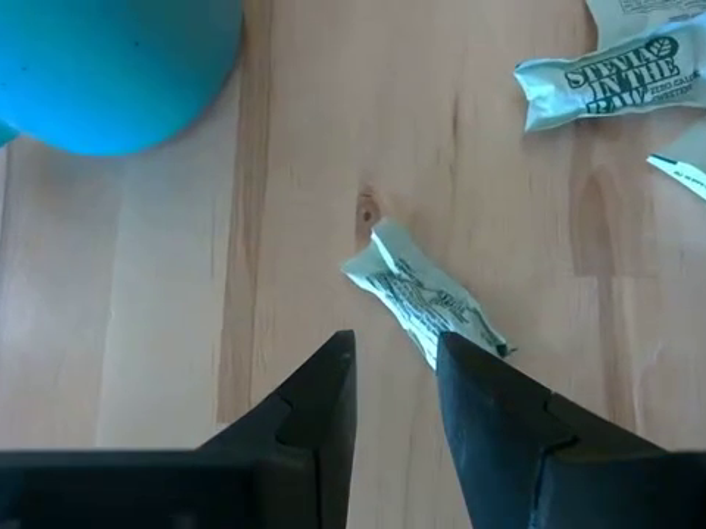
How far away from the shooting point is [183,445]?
5.97 inches

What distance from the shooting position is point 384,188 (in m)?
0.153

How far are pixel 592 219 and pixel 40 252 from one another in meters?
0.190

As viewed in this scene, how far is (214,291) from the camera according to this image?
15.9 centimetres

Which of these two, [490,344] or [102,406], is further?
[102,406]

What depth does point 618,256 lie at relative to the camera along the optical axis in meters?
0.135

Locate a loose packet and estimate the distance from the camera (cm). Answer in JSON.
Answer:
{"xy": [427, 300], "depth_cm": 13.8}

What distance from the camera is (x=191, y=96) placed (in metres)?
0.160

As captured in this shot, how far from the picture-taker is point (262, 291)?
0.155 meters

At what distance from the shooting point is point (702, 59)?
0.134 meters

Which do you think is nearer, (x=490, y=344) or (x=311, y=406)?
(x=311, y=406)

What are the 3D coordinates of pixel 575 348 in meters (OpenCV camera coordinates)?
(0.062, 0.024, 0.133)

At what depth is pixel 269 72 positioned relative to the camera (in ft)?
0.556

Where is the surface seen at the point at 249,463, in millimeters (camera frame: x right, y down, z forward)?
(-8, 15, 35)

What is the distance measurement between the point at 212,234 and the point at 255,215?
1.6 cm

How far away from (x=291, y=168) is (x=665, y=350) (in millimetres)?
124

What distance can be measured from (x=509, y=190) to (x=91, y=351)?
149 mm

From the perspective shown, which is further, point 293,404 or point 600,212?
point 600,212
